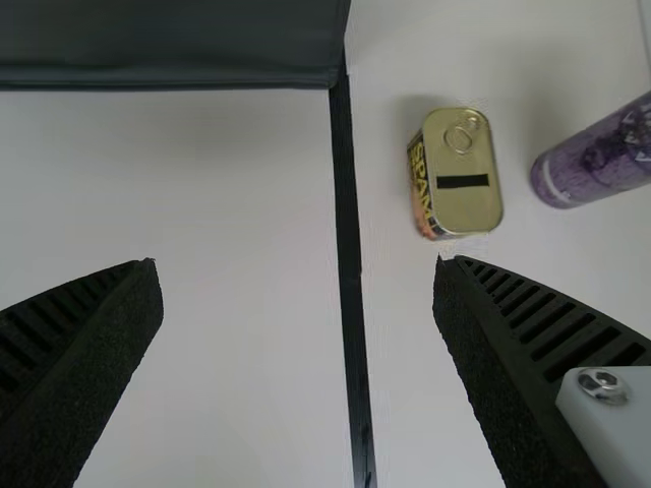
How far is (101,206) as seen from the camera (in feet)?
1.042

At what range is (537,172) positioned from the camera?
352 millimetres

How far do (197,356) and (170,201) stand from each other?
0.126 meters

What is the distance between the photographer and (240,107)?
341 millimetres

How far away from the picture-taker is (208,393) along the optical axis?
0.307m

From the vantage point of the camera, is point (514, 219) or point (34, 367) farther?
point (514, 219)

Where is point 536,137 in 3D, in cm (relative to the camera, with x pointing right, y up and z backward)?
(19.6, 9.9, -36.9)

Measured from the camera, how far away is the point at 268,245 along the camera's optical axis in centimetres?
32.8

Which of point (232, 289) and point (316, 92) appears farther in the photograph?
point (316, 92)

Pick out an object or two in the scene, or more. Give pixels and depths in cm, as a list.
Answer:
- gold tin (470, 183): 30.8 cm
- purple can (590, 164): 29.4 cm

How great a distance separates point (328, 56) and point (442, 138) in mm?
113

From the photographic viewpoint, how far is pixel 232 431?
1.003ft

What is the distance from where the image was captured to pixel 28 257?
307 mm

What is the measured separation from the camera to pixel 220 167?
1.091 ft

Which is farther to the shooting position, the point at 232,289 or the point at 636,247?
the point at 636,247

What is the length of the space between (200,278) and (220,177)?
84 mm

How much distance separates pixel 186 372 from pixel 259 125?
21.0 centimetres

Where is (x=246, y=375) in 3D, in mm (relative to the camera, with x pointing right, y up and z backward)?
(-62, -104, -313)
